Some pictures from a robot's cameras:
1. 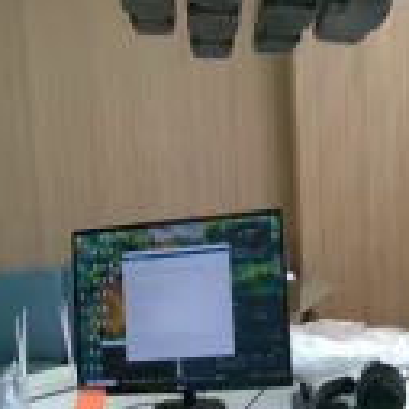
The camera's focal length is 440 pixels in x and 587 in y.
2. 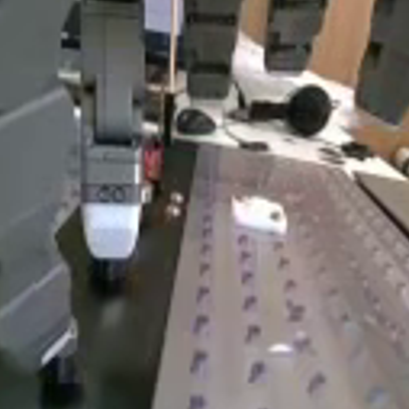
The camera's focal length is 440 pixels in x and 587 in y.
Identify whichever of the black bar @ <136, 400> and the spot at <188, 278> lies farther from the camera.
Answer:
spot at <188, 278>
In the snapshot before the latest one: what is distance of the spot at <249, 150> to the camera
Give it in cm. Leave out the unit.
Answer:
276
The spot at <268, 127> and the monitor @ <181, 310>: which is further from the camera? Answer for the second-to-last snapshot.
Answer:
spot at <268, 127>
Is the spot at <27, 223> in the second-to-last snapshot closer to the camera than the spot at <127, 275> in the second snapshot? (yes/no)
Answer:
no
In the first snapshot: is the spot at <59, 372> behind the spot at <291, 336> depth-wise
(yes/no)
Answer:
yes
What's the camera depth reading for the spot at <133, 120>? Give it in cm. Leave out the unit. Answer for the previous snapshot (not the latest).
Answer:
275
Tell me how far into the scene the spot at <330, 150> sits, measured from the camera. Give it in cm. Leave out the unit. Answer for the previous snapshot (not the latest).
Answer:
256
